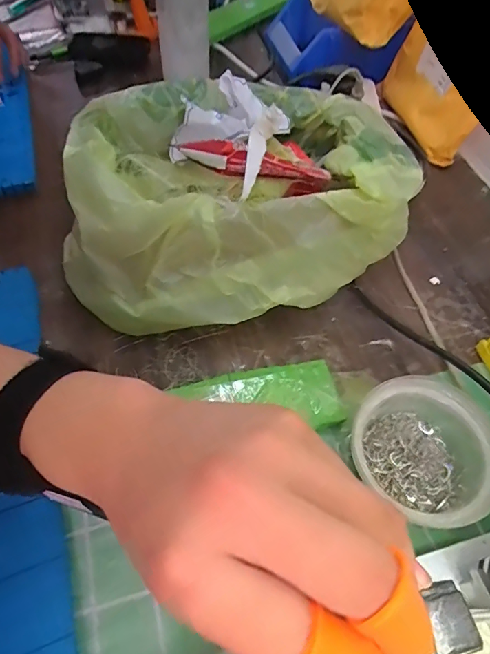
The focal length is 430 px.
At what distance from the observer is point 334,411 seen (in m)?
0.340

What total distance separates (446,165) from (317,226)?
28.9cm

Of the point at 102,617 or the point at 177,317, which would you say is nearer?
the point at 102,617

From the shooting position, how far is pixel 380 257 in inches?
15.45

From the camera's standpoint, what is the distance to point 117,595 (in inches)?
10.99

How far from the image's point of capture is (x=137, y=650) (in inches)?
10.47

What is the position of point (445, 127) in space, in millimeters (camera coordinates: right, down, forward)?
(238, -237, 513)

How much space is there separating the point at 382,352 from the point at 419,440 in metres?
0.094

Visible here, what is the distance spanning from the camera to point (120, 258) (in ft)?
1.092

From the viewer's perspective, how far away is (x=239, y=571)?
122mm

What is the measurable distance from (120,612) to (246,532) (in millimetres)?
213

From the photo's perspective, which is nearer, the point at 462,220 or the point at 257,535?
the point at 257,535

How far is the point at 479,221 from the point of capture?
492 mm

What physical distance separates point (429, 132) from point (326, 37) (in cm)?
18.0

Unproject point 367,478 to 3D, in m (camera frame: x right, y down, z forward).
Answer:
(0.079, 0.098, 0.279)

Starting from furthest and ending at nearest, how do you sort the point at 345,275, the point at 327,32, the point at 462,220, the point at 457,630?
the point at 327,32 > the point at 462,220 > the point at 345,275 > the point at 457,630

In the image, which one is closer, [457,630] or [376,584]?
[376,584]

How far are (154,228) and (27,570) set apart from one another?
0.801 ft

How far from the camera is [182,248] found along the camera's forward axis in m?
0.333

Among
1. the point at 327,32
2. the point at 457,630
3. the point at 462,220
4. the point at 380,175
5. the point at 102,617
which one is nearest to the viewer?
the point at 457,630

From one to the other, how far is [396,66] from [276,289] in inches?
16.46

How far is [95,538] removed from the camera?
0.294m

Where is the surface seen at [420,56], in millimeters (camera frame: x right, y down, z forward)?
(217, -335, 535)
